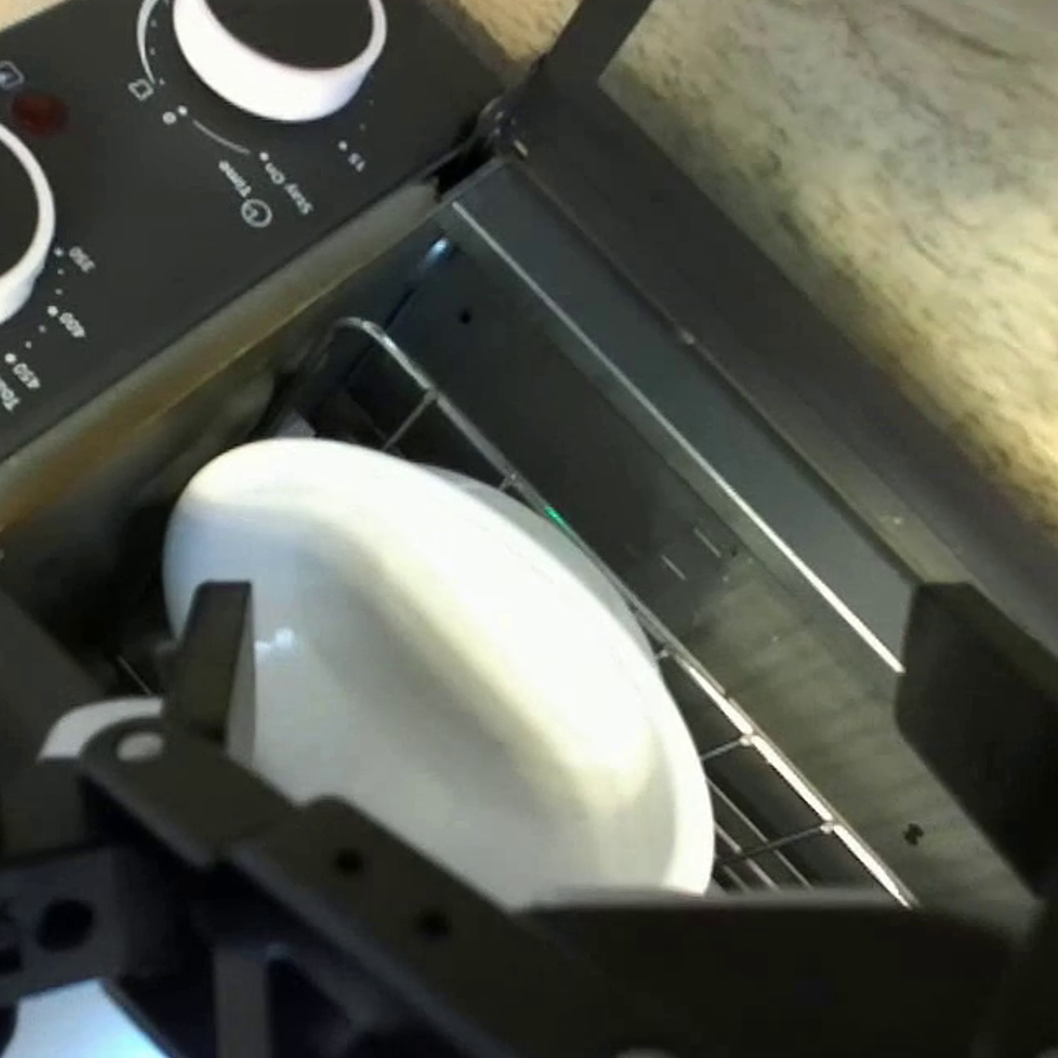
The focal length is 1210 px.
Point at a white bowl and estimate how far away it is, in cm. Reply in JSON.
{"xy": [448, 682], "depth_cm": 29.5}
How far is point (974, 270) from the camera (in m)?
0.26
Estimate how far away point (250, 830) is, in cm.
9.5
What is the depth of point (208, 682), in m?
0.13
